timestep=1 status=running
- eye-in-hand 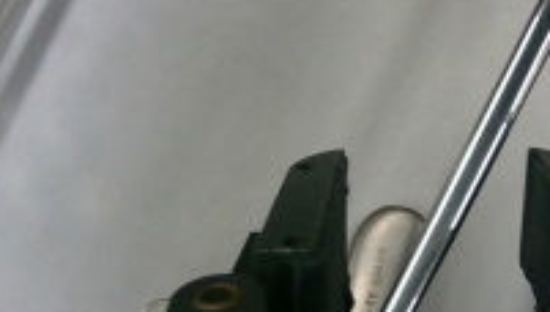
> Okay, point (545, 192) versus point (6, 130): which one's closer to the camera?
point (545, 192)
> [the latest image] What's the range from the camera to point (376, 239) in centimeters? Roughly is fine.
14
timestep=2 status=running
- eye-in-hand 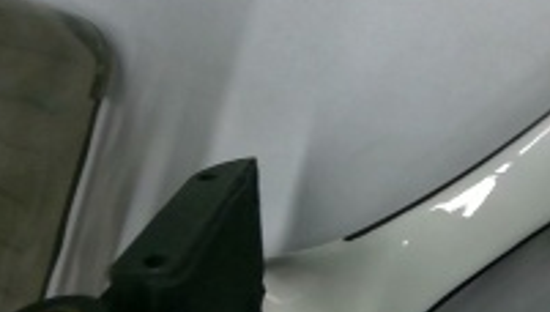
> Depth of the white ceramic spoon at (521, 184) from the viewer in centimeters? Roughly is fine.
9
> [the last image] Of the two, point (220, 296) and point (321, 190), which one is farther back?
point (321, 190)
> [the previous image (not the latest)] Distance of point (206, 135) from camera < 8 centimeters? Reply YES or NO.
NO.
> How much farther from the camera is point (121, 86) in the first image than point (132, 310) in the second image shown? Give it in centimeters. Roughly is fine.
11
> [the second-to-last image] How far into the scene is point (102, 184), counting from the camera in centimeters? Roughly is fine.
17
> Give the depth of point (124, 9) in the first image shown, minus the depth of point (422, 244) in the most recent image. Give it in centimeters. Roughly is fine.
9
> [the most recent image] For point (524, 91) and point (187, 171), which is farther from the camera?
point (187, 171)
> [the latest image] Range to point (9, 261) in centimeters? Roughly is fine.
12
